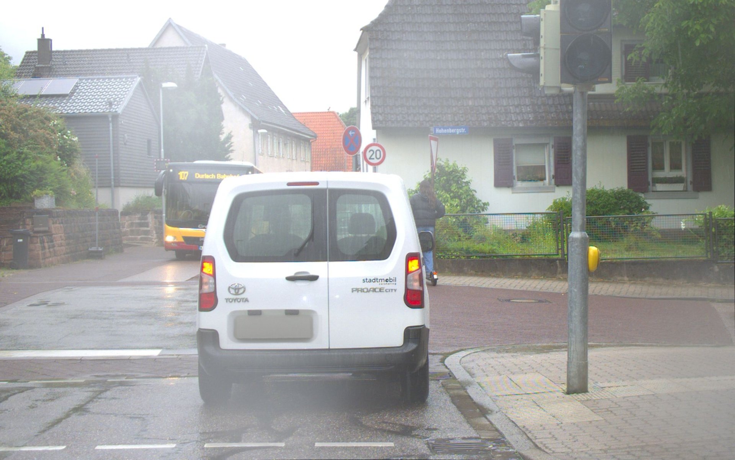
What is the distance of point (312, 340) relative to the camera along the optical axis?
9.64 m

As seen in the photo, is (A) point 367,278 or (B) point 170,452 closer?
(B) point 170,452

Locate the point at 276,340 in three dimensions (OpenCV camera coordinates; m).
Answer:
(-0.65, 0.84, 9.68)

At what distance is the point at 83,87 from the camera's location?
5308 centimetres

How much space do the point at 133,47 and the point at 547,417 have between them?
196 ft

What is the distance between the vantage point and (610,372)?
11692 mm

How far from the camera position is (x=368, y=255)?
967 cm

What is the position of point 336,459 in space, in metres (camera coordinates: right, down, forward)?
(-0.18, 1.47, 8.28)

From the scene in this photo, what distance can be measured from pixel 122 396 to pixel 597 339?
693 cm

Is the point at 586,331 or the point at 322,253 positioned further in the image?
the point at 586,331

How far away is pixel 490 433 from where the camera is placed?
9328 mm

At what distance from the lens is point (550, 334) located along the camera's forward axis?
53.1ft

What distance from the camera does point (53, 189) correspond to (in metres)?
35.2

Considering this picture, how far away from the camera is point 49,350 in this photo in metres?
14.3

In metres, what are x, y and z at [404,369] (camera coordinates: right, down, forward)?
(0.28, 1.04, 9.52)

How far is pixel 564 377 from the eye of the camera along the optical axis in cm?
1145

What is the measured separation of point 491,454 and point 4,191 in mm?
31068

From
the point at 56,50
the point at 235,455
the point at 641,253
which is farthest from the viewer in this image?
the point at 56,50

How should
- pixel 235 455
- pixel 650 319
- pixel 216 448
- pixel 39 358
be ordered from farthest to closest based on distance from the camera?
pixel 650 319 → pixel 39 358 → pixel 216 448 → pixel 235 455

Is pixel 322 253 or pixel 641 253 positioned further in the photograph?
pixel 641 253

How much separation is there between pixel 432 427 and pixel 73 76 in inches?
2304

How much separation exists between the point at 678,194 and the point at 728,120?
306 centimetres

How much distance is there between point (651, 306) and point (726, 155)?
1551cm
